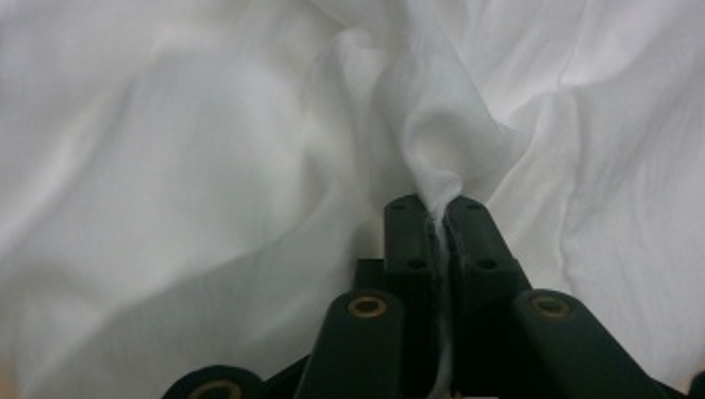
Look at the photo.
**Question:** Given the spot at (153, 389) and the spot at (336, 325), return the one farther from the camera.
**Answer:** the spot at (153, 389)

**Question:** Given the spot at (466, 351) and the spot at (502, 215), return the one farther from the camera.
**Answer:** the spot at (502, 215)

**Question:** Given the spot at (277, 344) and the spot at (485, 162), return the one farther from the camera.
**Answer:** the spot at (485, 162)

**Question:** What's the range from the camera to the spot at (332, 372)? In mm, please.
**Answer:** ~61mm

